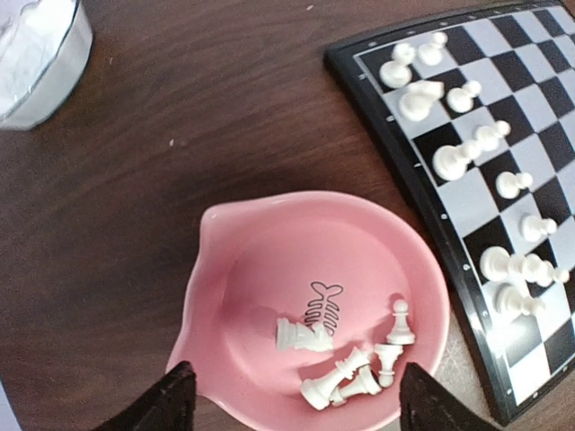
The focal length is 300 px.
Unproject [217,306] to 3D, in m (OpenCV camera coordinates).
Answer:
(-0.043, 0.046, 0.159)

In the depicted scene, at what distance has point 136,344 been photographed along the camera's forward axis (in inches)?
6.82

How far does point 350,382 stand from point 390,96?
16.5 centimetres

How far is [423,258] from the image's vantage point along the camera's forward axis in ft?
0.435

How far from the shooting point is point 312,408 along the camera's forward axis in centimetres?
14.6

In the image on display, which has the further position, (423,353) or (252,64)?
(252,64)

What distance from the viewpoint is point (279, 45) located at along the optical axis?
0.187 metres

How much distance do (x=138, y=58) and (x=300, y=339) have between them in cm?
23.5

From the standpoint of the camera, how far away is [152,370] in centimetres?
17.1

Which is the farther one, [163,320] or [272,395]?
[163,320]

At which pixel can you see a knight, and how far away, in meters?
(301, 335), 0.154 meters

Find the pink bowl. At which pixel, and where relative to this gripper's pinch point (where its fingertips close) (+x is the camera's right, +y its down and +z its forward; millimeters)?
(270, 211), offset (-13, -59, 46)

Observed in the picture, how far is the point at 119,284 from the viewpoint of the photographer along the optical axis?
0.178 metres

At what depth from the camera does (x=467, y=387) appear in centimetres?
15.9

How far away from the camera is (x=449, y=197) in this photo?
6.12 inches

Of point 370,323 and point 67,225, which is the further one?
point 67,225

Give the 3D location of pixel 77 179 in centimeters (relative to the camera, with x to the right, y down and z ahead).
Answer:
(-16.6, -3.4, 18.7)

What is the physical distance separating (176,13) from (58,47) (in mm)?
100

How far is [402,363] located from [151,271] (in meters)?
0.160
